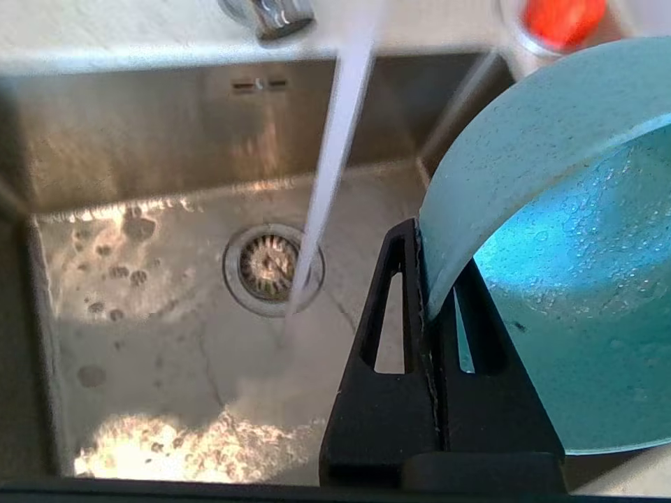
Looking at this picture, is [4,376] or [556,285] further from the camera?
[4,376]

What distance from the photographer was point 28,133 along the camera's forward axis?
38.6 centimetres

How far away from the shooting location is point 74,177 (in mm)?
457

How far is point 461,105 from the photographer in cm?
49.9

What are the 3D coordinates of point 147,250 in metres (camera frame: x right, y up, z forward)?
(-0.204, 0.001, 0.516)

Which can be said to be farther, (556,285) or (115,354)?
(115,354)

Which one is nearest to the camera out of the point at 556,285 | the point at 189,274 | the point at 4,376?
the point at 556,285

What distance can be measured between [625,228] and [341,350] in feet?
1.327

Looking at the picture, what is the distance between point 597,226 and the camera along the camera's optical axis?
0.147 m

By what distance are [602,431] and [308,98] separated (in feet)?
1.256

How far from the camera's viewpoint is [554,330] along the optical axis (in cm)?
15.3

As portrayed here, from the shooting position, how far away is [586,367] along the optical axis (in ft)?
0.465

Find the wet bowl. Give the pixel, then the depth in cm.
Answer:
(626, 280), 14.7 cm

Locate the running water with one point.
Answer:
(333, 160)

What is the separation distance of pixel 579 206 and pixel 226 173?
17.08 inches

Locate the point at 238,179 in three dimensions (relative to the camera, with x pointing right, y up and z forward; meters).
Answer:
(-0.111, 0.083, 0.543)

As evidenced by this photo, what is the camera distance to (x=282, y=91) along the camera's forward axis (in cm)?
41.8

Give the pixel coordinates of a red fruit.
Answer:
[560, 20]

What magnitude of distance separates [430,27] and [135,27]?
24.8cm

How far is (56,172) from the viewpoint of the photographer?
0.443m
